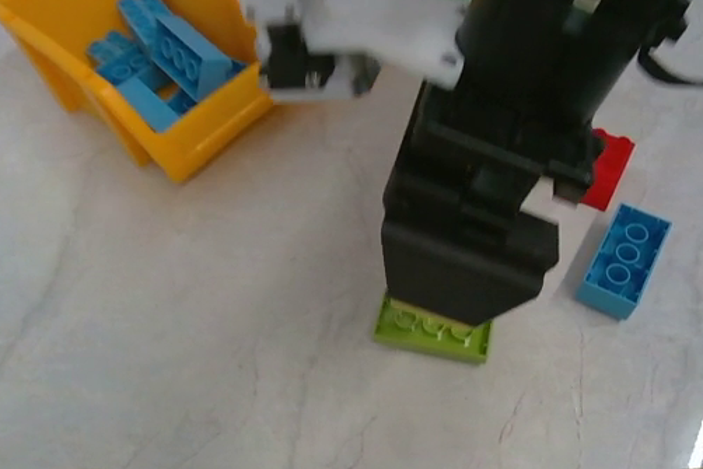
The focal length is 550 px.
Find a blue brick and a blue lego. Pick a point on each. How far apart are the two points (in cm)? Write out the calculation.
Blue brick: at (186, 55), depth: about 36.7 cm
Blue lego: at (615, 282), depth: about 30.2 cm
Gap in the image plane: about 30.2 cm
Depth gap = 36.7 - 30.2 = 6.5 cm
Total distance = sqrt(gap in the image plane^2 + depth gap^2) = sqrt(30.2^2 + 6.5^2) = 30.9 cm
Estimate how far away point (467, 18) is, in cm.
17.6
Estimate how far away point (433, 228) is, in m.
0.188
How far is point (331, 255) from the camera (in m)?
0.345
